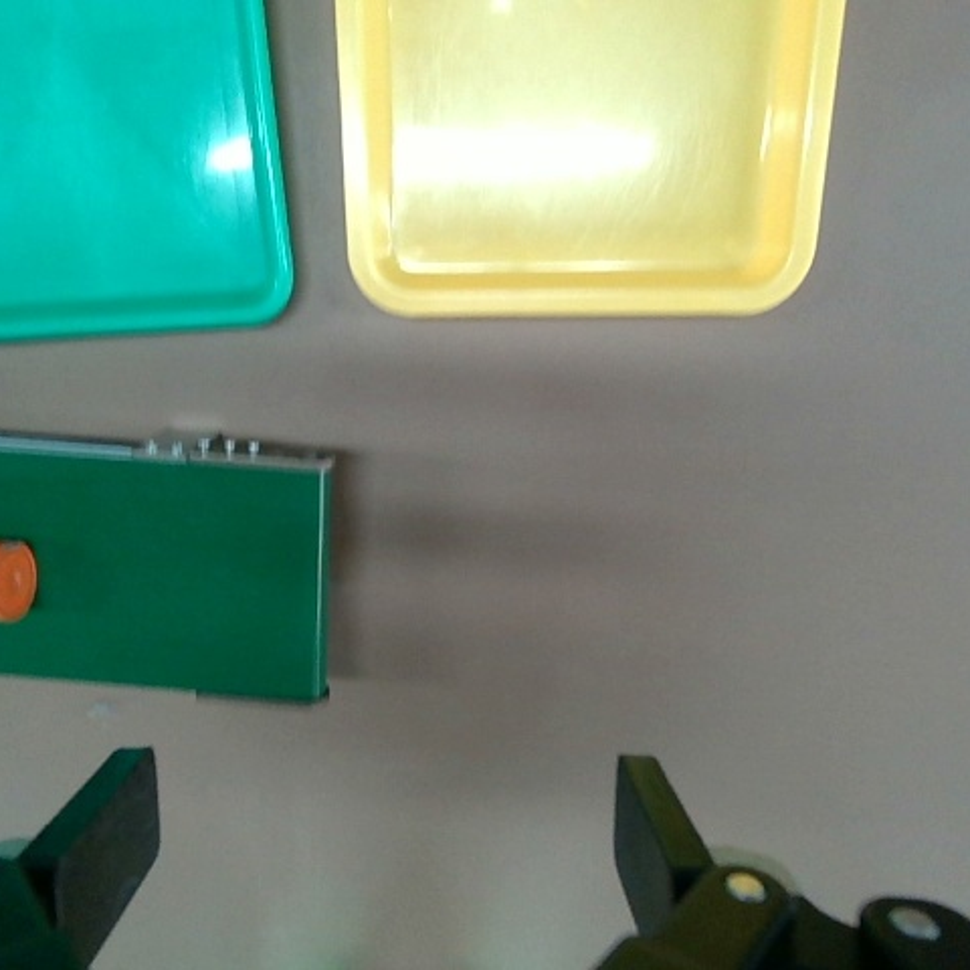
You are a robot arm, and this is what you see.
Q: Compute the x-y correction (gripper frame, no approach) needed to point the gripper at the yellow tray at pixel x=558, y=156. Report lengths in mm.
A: The move is 79 mm to the right and 218 mm up.
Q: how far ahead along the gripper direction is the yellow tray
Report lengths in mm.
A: Estimated 315 mm.
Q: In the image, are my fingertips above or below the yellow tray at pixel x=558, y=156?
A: In the image, the fingertips are below the yellow tray at pixel x=558, y=156.
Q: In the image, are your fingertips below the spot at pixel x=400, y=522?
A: Yes.
